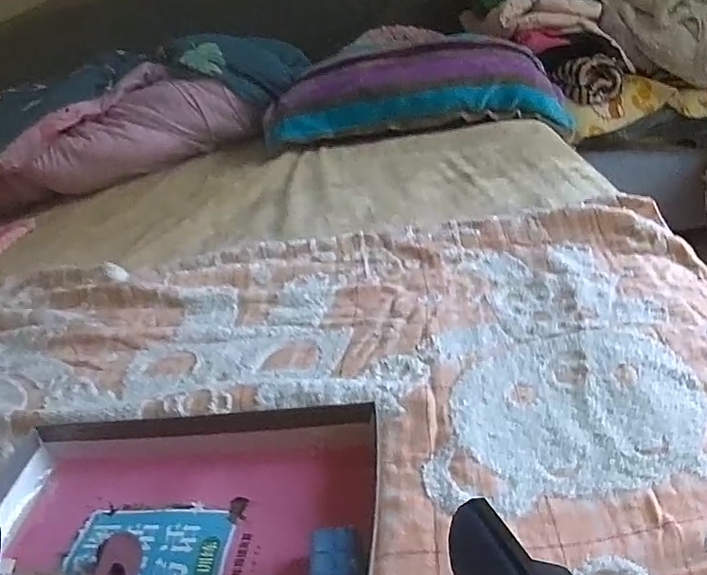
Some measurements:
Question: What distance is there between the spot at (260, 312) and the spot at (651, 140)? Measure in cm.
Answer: 127.4 cm

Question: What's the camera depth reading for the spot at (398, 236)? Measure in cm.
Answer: 71.4 cm

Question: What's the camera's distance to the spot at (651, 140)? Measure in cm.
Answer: 139.6 cm

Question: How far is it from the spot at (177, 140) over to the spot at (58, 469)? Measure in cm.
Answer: 100.2 cm

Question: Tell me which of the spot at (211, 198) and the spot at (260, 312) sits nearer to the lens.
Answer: The spot at (260, 312)

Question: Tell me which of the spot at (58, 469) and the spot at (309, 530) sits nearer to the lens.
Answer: The spot at (309, 530)

